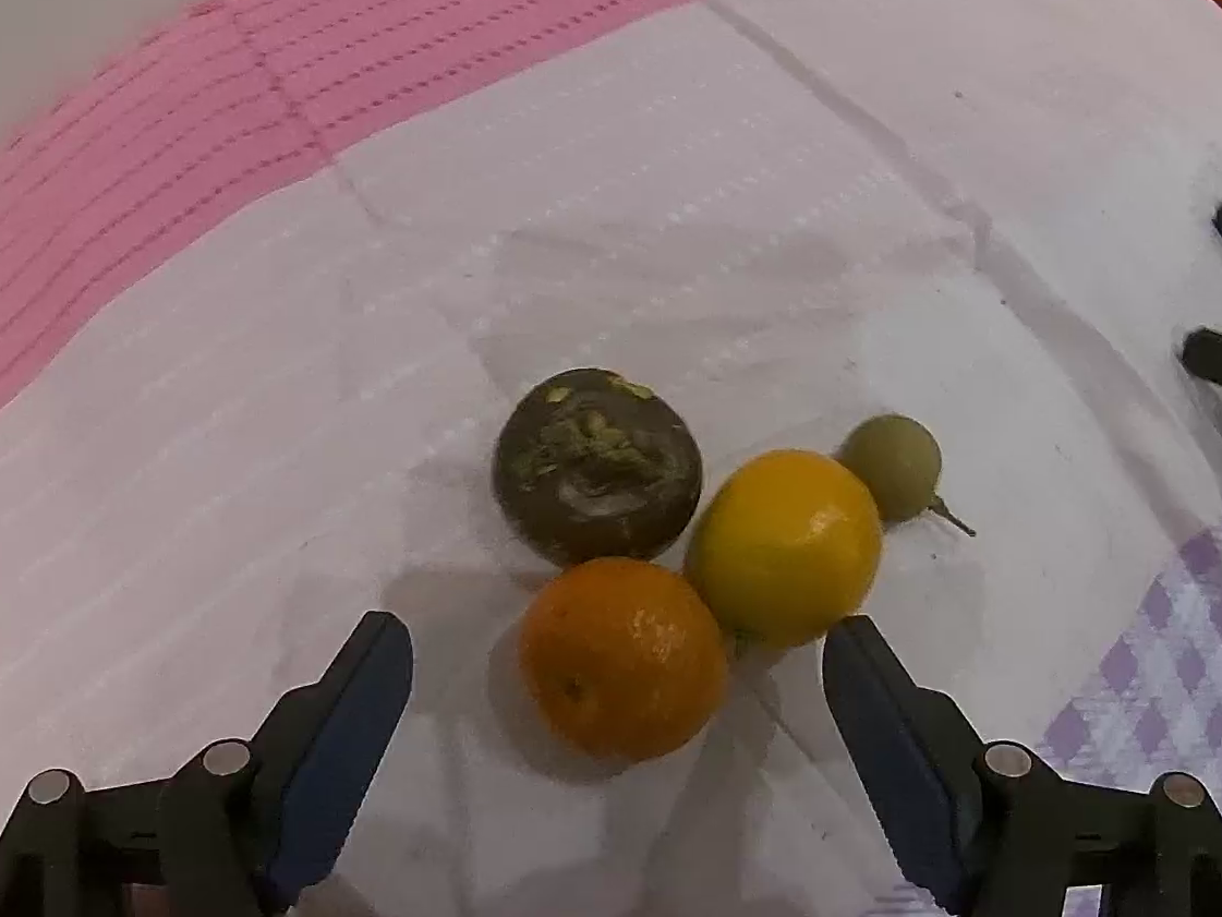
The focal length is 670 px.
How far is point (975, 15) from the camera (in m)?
0.237
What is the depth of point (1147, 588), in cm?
15.1
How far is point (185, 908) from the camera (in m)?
0.045
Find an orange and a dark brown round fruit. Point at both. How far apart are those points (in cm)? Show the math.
Orange: at (621, 651), depth ≈ 11.0 cm
Dark brown round fruit: at (597, 469), depth ≈ 13.0 cm
Offset in the image plane ≈ 3.0 cm
Depth offset = 13.0 - 11.0 = 2.0 cm
Straight-line distance = √(offset in the image plane² + depth offset²) = √(3.0² + 2.0²) = 3.6 cm
